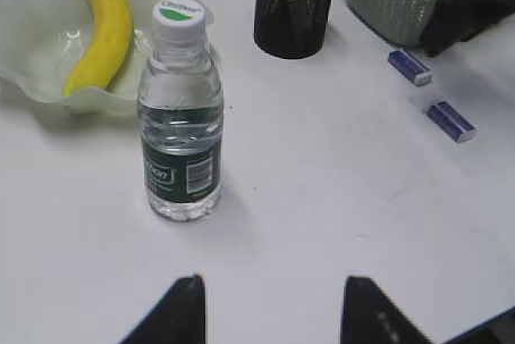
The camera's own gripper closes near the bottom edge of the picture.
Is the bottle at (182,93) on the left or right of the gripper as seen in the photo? left
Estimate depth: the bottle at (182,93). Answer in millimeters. 347
